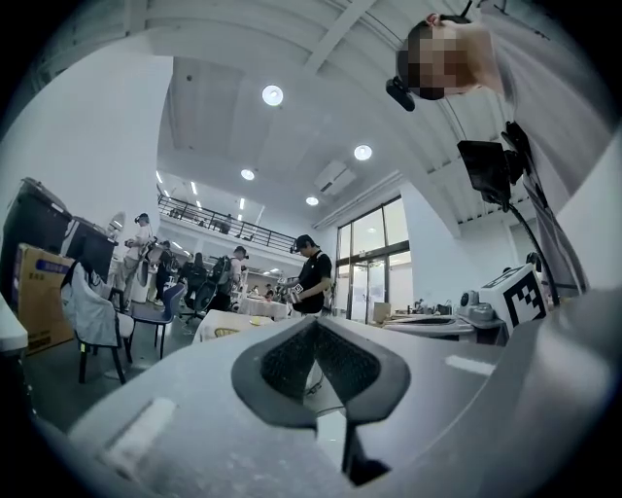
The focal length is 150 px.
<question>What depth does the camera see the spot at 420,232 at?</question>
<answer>3.392 metres</answer>
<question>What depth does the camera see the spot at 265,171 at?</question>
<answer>5.601 metres</answer>
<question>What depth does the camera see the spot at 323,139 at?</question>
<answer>4.196 metres</answer>
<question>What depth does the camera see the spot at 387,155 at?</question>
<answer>1.325 metres</answer>
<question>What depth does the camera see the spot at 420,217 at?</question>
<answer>3.478 metres</answer>
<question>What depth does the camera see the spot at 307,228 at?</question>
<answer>7.564 metres</answer>
